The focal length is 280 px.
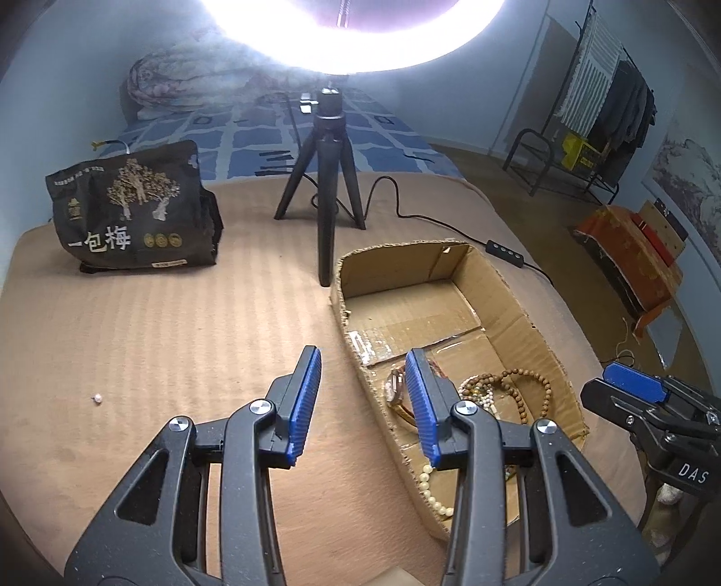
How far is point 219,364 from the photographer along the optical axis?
220mm

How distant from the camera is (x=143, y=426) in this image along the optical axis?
0.16m

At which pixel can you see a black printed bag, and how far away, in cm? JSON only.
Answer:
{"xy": [131, 211], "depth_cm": 21.5}

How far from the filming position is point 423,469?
18.4cm

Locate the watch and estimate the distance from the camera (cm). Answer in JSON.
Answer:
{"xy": [397, 387], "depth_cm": 22.2}

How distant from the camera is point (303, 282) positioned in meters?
0.30

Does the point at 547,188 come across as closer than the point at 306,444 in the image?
No

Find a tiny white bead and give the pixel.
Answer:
(95, 397)

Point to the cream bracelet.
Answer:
(432, 486)

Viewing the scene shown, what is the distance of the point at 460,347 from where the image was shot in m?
0.28

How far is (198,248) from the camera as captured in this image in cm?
26.3

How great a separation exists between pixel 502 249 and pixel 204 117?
85.5cm

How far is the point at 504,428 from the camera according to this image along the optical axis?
0.07m

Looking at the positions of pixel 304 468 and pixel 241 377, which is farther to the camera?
pixel 241 377

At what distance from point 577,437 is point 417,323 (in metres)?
0.21

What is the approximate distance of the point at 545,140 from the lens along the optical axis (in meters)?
1.24

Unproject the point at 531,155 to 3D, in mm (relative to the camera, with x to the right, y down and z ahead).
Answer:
(1418, -1070, 1813)

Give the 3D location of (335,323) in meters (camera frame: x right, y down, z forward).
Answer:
(-0.026, 0.039, 0.274)

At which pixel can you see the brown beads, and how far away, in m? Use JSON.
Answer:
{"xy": [527, 383], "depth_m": 0.239}

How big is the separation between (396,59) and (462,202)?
1.173ft

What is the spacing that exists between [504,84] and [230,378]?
2103 millimetres
